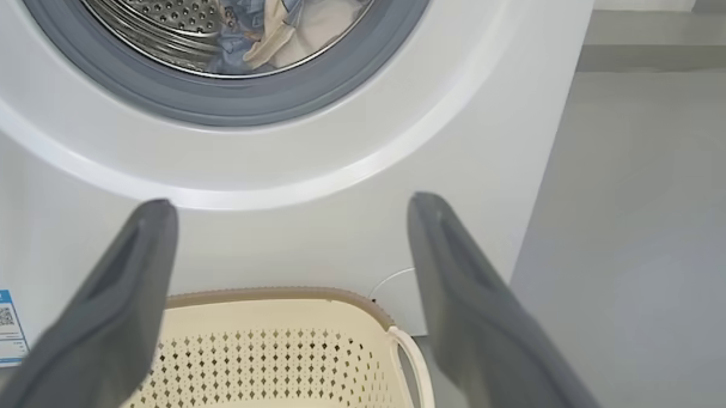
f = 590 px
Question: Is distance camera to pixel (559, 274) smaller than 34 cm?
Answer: no

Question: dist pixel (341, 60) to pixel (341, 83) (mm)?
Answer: Around 20 mm, point to point.

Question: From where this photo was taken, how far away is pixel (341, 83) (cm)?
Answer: That's 47.6 cm.

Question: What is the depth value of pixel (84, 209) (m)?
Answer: 0.482 m or so.

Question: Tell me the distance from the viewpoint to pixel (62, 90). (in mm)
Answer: Depth: 424 mm.

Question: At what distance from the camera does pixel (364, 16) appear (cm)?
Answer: It's roughly 46.9 cm from the lens.

